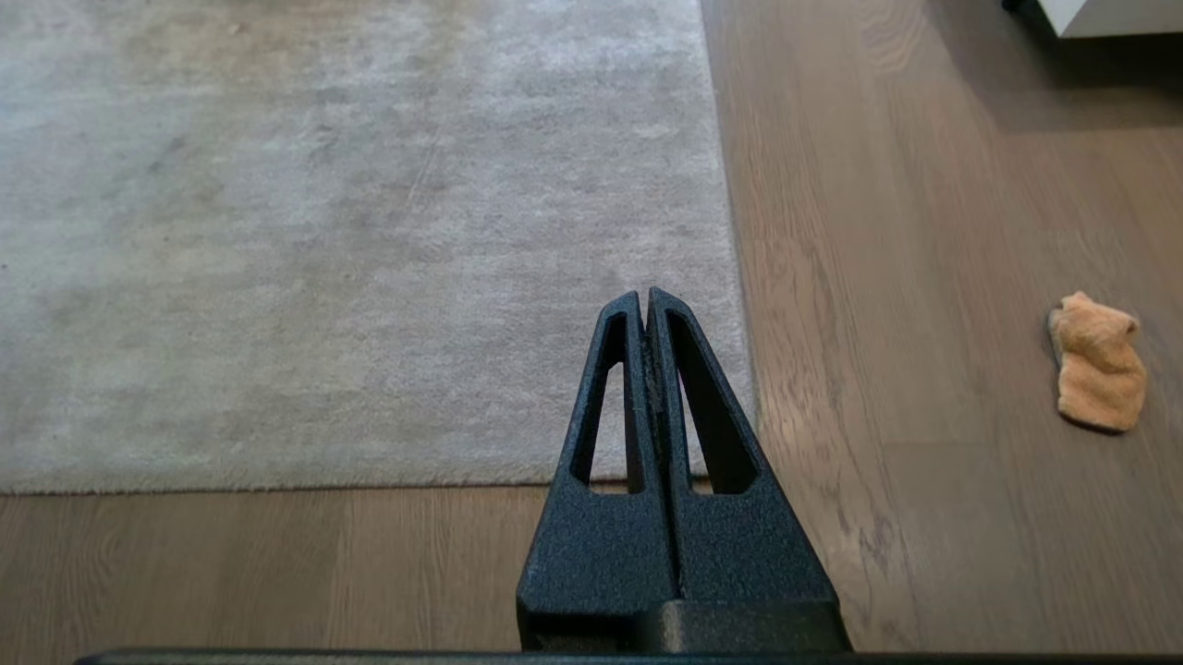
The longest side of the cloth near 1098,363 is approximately 156 mm.
